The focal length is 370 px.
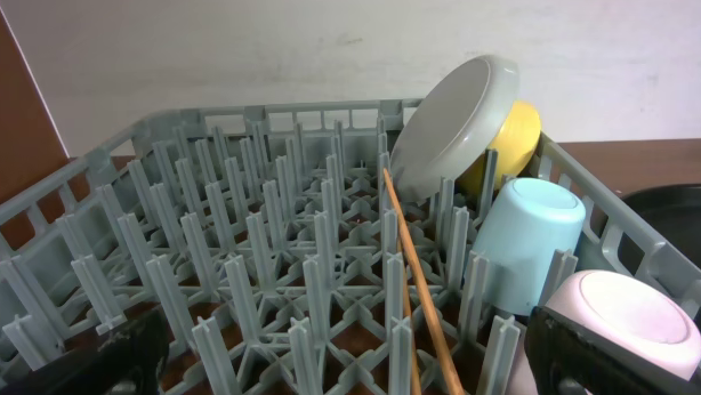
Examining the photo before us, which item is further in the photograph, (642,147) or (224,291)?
(642,147)

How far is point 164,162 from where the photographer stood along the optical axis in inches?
19.34

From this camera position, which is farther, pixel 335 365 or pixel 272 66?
pixel 272 66

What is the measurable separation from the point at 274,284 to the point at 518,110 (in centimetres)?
29.7

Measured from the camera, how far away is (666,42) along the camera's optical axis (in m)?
0.526

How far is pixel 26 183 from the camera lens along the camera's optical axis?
573 millimetres

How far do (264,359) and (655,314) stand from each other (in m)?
0.238

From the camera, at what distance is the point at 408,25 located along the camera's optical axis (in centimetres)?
53.7

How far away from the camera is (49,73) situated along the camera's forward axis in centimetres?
60.4

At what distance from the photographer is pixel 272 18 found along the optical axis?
21.46 inches

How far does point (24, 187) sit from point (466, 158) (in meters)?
0.653

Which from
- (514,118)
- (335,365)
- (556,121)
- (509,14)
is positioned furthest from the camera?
(556,121)

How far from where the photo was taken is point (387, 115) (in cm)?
51.7

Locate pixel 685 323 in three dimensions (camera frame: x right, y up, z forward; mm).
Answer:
(148, -56, 163)

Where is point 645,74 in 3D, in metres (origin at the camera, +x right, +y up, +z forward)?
(0.442, 0.184, 0.550)

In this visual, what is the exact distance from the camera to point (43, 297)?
301 millimetres

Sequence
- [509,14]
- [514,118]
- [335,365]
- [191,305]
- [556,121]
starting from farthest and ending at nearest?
[556,121] > [509,14] > [514,118] > [191,305] > [335,365]

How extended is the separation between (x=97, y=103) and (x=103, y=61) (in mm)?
76

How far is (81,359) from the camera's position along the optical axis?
68mm

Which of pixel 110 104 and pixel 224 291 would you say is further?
pixel 110 104

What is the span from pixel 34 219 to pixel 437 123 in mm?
393

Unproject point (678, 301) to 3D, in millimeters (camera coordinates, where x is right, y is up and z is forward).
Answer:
(185, -59, 208)

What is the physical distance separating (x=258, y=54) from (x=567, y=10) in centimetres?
45.1
